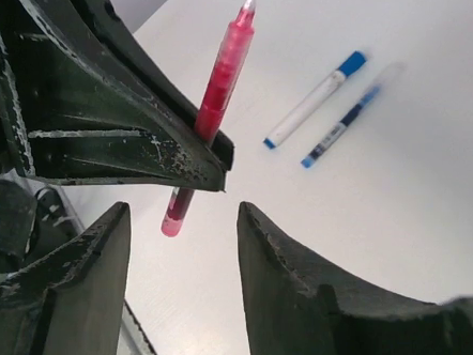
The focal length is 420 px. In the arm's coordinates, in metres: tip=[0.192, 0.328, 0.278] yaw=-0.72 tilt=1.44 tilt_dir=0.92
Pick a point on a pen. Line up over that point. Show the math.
Pen: at (354, 61)
Spot straight below the gripper: (335, 319)
Offset right in the picture ≈ 0.070 m
Offset up in the picture ≈ 0.261 m
Picture right, in the arm's axes = (cos(yaw), sin(yaw)) = (cos(-0.72), sin(-0.72)) = (0.752, -0.659)
Picture up, in the arm's axes = (-sin(yaw), cos(yaw)) = (0.659, 0.752)
Move = offset right × picture right + offset up × picture up = 0.070 × (0.752, -0.659) + 0.261 × (0.659, 0.752) = (0.225, 0.150) m
New position = tip + move = (0.192, 0.328) + (0.225, 0.150) = (0.417, 0.478) m
Length of the move = √(0.225² + 0.150²) = 0.270 m
Lined up before the move (within 0.02 m)? 0.270 ≥ 0.02, so no
